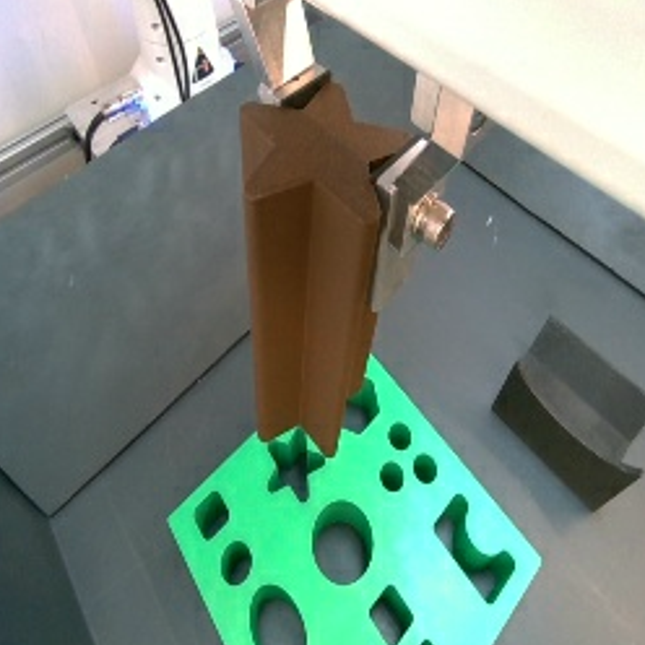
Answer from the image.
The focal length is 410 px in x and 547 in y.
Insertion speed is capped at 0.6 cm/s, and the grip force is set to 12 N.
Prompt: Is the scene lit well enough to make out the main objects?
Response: Yes, the lighting is bright enough to see the main objects clearly, though the image is a little soft.

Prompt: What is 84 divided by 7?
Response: It's 12.

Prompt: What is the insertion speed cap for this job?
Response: The insertion speed is capped at 0.6 cm/s.

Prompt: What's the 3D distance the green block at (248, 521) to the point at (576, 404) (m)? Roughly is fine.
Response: It comes to 0.37 meters.

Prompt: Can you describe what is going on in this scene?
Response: A metal gripper is holding a brown star-shaped prism above a green board with holes of various shapes. A dark block with a curved cut-out lies on the grey surface to the right, and part of a white machine with cables is visible in the upper left.

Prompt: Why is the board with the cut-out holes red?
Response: It isn't red; it's green.

